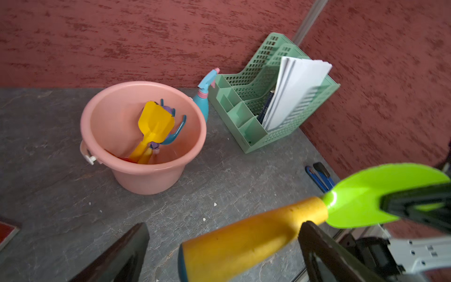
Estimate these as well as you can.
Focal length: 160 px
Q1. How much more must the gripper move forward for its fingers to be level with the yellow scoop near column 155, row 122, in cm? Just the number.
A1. 27.2

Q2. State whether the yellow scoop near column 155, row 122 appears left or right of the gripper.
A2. left

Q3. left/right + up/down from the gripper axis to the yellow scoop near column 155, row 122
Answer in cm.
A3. 15.2 to the left, 4.1 down

